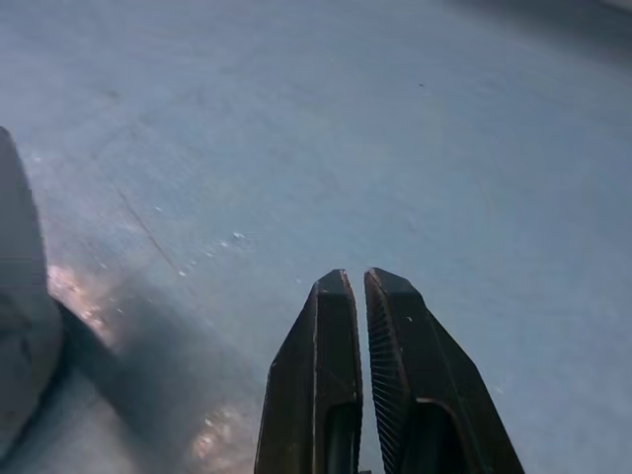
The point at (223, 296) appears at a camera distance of 0.178 m.
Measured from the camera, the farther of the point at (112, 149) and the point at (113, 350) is the point at (112, 149).
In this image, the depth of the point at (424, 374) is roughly 0.064 m.
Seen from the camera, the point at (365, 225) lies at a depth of 0.207 m.
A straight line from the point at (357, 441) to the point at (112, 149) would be 0.230 m long.
